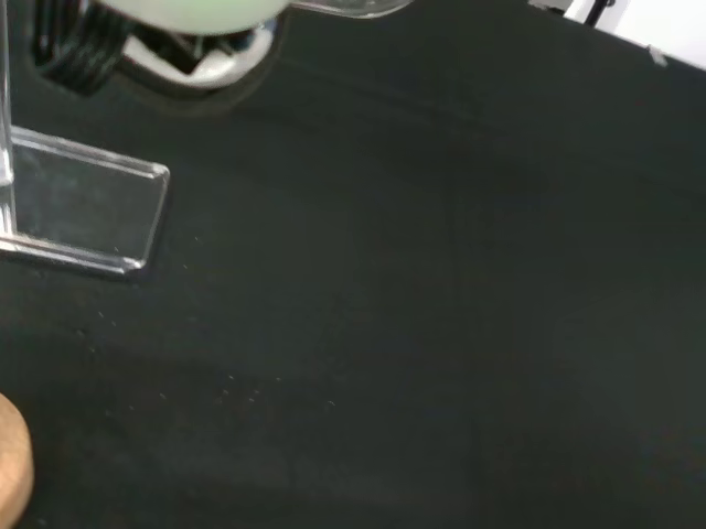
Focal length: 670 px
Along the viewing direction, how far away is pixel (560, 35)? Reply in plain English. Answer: Its depth is about 36.2 in.
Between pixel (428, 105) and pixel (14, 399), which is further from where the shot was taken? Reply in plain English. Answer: That would be pixel (428, 105).
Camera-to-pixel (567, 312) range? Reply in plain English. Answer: 21.9 in.
